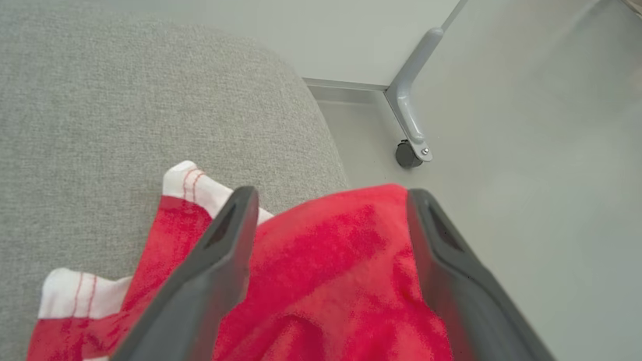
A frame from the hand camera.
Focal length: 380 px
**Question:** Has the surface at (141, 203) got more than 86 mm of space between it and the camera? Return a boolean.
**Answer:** True

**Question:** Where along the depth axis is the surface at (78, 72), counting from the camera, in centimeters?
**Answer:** 21.6 cm.

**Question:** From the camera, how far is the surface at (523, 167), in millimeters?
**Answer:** 1014 mm.

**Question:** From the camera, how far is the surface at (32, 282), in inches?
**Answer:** 5.9 in.

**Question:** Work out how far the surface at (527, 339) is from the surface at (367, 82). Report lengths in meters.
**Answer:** 0.772 m.

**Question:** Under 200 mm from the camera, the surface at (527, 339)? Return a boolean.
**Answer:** True

